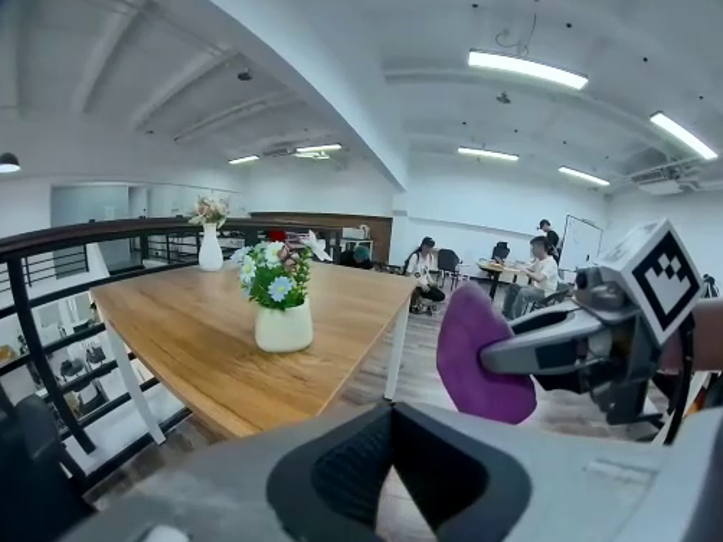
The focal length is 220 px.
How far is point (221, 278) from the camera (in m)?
0.706
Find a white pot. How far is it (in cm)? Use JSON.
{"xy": [281, 332], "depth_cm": 32.1}
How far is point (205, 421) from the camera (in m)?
0.197
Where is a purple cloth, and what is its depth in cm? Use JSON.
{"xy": [504, 398], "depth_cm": 16.7}
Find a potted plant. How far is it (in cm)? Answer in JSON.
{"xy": [210, 211], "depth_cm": 70.3}
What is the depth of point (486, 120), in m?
3.128
